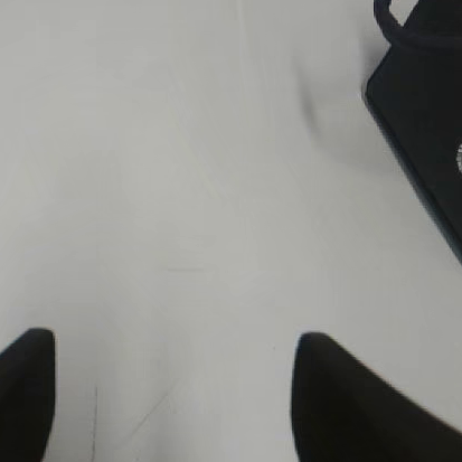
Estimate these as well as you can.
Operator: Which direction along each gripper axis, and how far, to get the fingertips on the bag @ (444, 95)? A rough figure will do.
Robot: right: 0.21 m, up: 0.02 m and forward: 0.34 m
